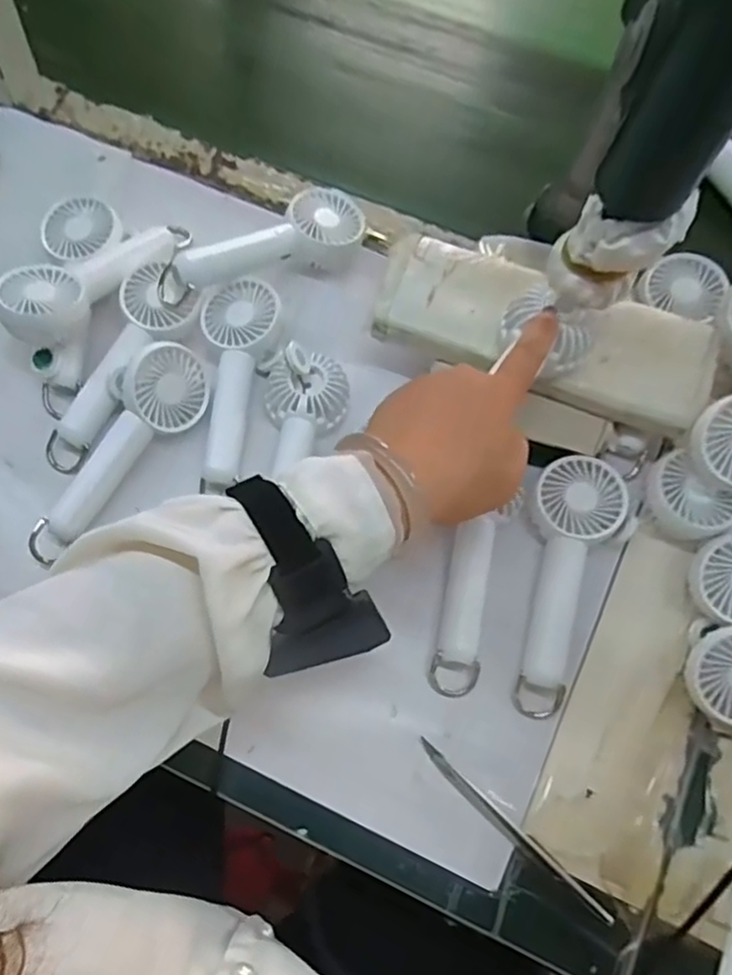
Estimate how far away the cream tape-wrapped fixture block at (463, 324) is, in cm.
43.0
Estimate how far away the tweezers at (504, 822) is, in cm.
38.5
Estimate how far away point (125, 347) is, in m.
0.442
